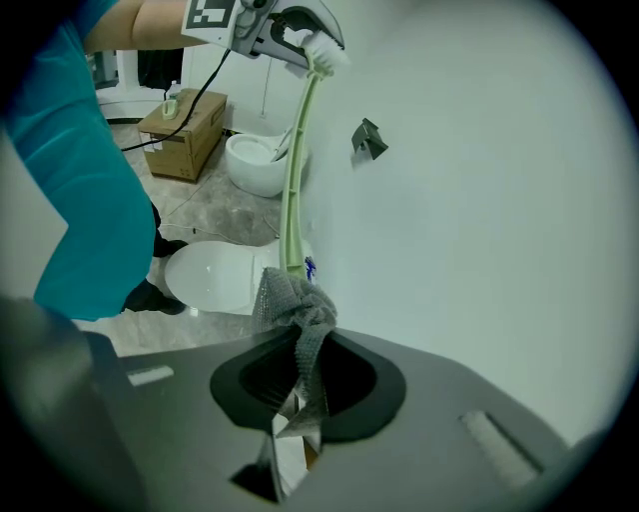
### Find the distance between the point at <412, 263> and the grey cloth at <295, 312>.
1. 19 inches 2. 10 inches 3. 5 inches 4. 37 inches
1. 19 inches

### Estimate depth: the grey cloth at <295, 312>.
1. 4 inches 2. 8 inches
1. 4 inches

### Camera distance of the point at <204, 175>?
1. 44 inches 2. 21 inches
1. 44 inches

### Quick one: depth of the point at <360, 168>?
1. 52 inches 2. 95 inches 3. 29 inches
3. 29 inches

